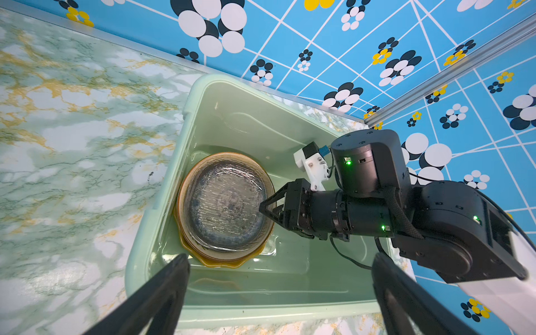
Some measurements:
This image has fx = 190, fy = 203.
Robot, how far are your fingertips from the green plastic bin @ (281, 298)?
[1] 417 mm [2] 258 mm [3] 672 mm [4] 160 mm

4

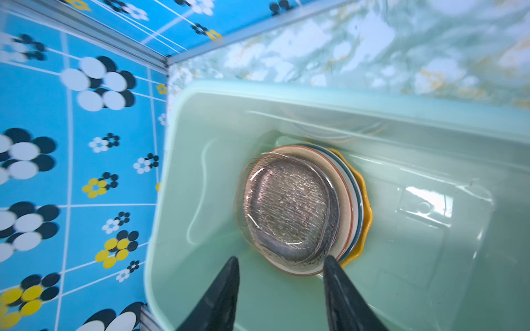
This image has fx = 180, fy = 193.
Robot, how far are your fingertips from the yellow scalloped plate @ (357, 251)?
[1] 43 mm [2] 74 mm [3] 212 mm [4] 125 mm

3

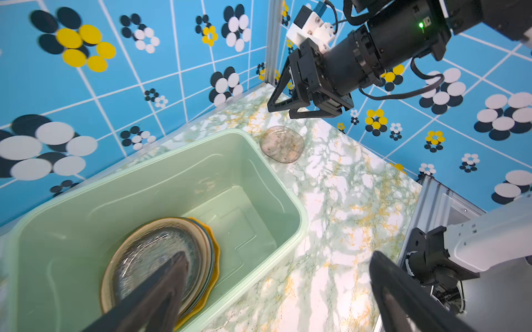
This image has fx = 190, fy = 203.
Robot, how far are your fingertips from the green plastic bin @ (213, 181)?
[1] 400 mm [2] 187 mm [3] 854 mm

1

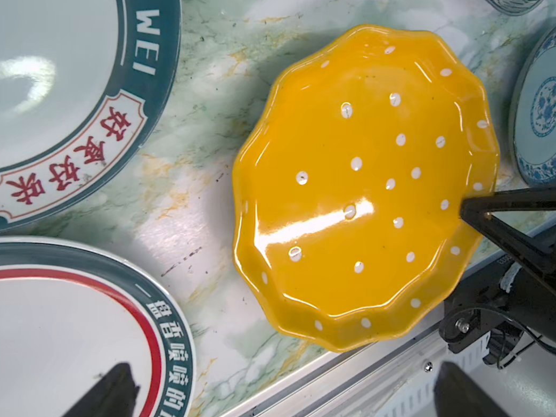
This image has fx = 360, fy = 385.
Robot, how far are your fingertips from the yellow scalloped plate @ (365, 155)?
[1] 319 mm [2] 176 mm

2

